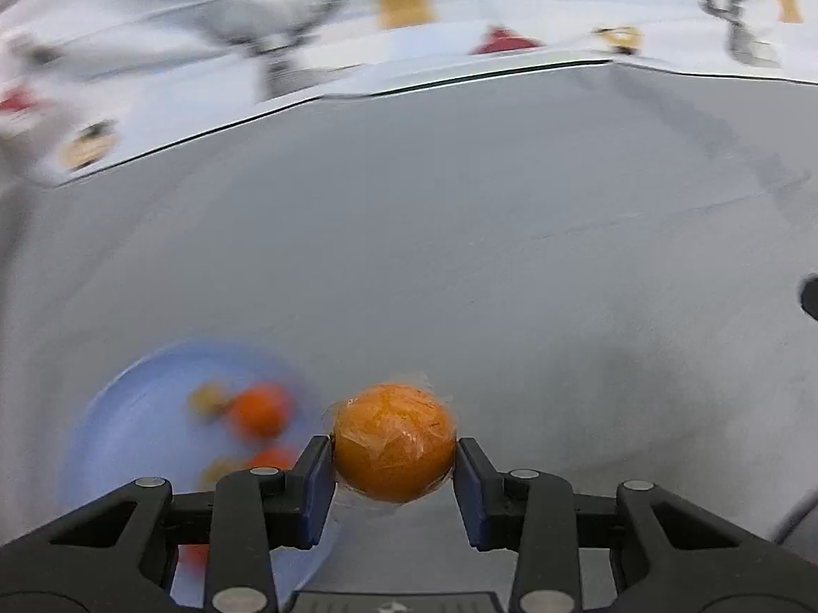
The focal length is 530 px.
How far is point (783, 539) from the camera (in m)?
0.270
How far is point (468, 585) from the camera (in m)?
0.281
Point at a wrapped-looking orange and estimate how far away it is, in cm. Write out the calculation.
Location: (394, 442)
Endpoints: (334, 443), (456, 443)
Apparent size = 456 - 334 = 122 px
Physical size ≈ 3.3 cm
Depth = focal length * physical size / apparent size = 530 * 3.3 / 122 = 14.3 cm
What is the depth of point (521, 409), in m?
0.334
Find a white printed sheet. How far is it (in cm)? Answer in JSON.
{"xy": [482, 15], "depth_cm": 52.9}
